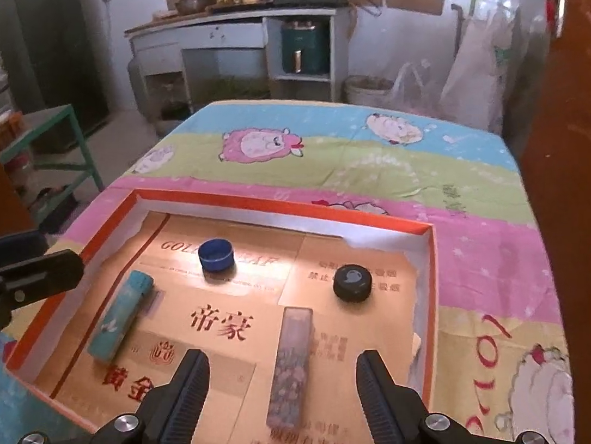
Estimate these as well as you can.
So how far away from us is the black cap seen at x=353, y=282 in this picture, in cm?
About 24.8 cm.
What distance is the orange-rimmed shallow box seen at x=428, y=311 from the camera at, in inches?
About 8.7 in.
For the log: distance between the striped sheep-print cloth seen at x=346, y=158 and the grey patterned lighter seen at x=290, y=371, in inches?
About 11.4 in.
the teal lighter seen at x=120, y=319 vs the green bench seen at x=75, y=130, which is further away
The green bench.
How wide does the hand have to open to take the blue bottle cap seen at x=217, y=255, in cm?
About 3.1 cm.
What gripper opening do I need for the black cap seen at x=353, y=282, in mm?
About 30 mm.
